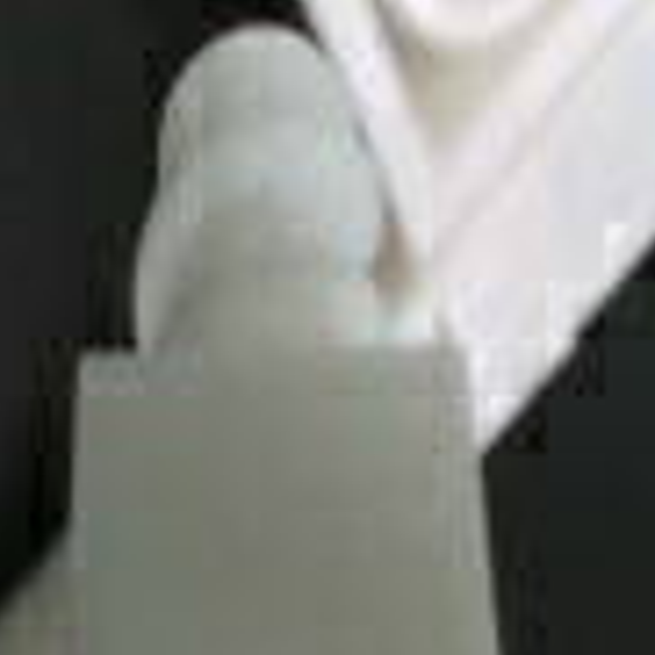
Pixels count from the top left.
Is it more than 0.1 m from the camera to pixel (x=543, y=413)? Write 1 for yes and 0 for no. 1
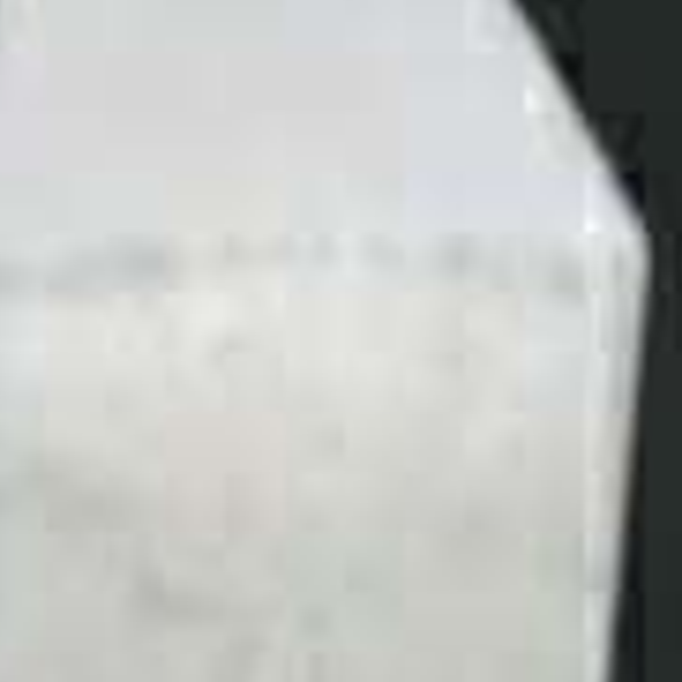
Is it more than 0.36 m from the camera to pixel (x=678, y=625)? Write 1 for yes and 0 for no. 0
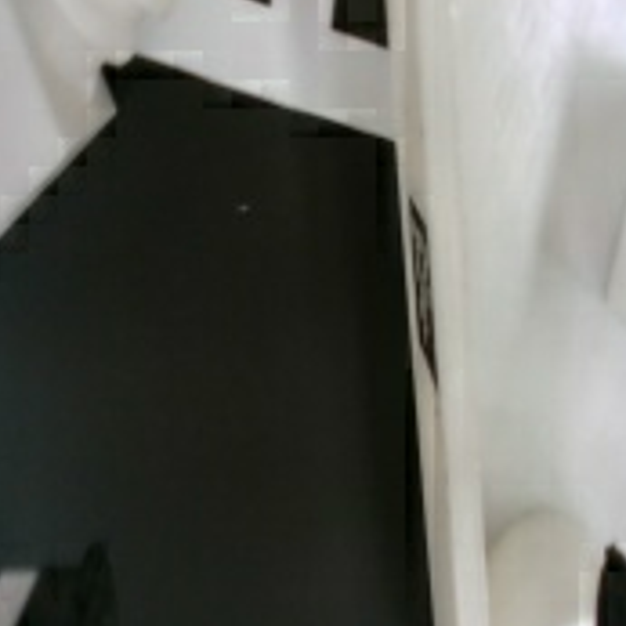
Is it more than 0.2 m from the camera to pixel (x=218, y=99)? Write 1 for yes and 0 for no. 0
